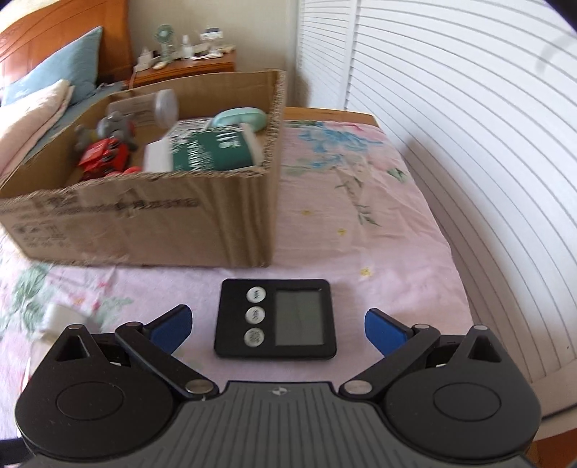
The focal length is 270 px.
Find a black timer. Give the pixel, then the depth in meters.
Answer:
[276,319], 0.150 meters

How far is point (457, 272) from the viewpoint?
0.171 meters

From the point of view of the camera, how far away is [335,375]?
0.133m

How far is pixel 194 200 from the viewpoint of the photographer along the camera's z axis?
0.421ft

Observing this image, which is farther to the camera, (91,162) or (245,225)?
(91,162)

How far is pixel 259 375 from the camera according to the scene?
0.444 feet

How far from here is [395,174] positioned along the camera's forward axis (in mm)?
251

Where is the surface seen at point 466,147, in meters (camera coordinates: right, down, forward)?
(0.254, -0.135, 0.279)

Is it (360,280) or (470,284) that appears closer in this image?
(360,280)

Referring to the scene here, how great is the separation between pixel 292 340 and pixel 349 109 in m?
0.672

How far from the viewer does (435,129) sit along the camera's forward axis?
33.6 cm

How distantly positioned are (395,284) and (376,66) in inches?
20.28

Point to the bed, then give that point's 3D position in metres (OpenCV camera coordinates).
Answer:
(397,216), at (0.099, -0.025, 0.209)

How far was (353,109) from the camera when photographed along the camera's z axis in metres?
0.614

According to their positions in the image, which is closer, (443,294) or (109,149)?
(443,294)

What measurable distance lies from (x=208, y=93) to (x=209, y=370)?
314mm

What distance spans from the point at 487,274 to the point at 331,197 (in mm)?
245

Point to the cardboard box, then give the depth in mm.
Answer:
[144,223], 140 mm

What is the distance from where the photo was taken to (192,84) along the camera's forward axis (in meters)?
0.285

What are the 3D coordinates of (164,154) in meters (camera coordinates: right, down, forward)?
(-0.080, -0.065, 0.170)
